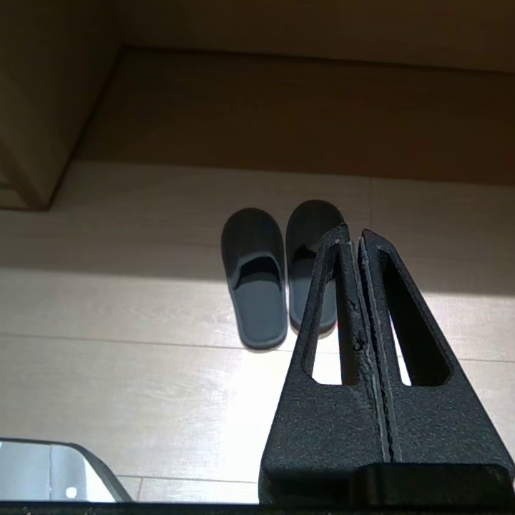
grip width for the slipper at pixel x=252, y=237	10 cm
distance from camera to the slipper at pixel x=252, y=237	79 cm
